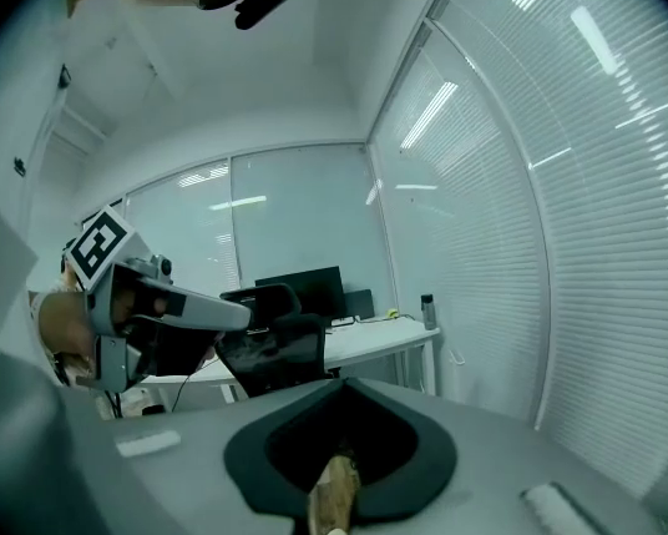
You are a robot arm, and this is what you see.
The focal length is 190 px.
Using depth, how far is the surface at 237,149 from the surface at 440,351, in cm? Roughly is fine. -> 222
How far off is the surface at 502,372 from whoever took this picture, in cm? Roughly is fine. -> 54
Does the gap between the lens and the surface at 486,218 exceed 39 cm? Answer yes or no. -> Yes
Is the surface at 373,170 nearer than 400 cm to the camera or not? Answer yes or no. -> Yes
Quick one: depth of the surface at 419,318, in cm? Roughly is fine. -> 119
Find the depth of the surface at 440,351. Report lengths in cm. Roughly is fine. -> 99
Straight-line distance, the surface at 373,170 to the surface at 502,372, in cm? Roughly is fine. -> 169
